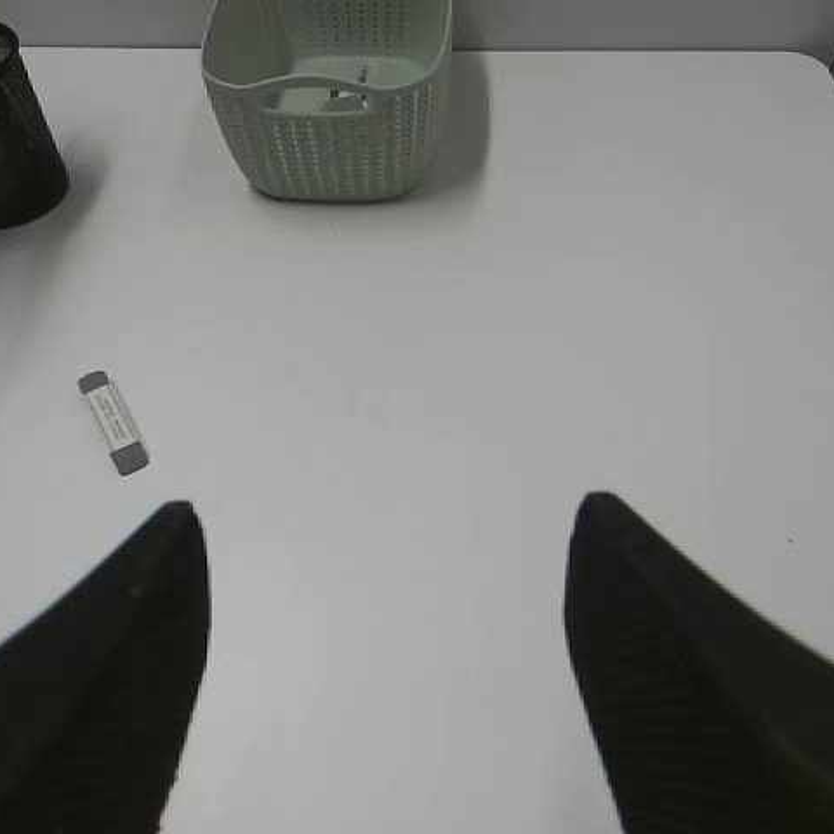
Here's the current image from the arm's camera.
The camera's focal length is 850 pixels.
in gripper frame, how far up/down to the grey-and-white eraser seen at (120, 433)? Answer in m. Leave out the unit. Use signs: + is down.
0.126
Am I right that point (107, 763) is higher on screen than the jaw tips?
no
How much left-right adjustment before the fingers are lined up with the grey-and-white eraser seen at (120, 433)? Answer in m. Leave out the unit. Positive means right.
-0.131
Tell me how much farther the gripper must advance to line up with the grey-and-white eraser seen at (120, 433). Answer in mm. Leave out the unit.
284
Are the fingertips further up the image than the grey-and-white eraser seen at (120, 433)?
no
